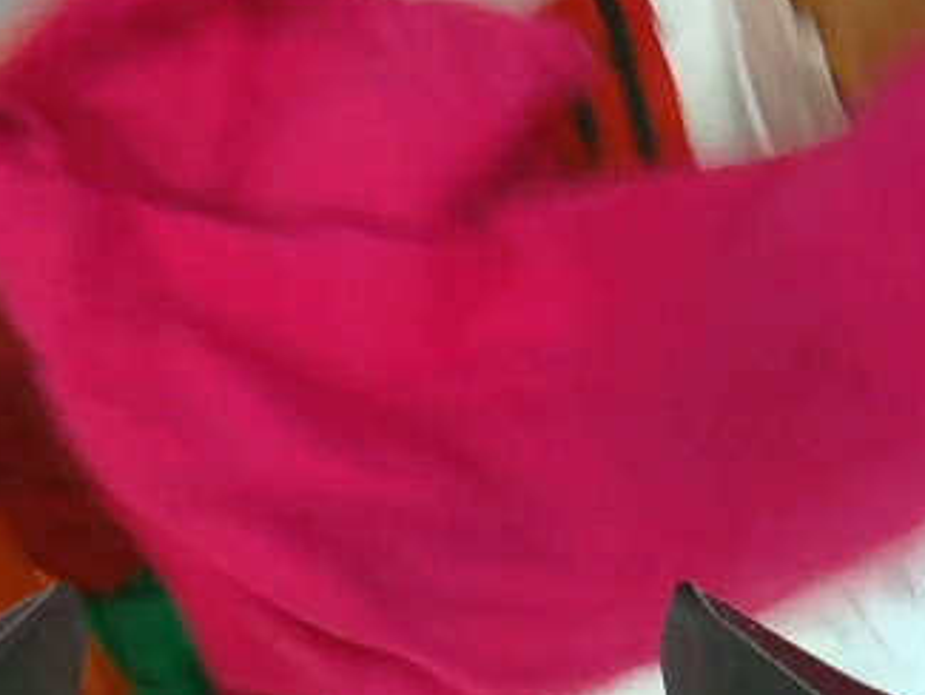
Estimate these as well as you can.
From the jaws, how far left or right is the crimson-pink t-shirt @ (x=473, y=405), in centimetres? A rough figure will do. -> Estimate: 3 cm right.
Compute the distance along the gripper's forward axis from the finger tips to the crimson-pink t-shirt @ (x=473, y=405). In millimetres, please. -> 140 mm.
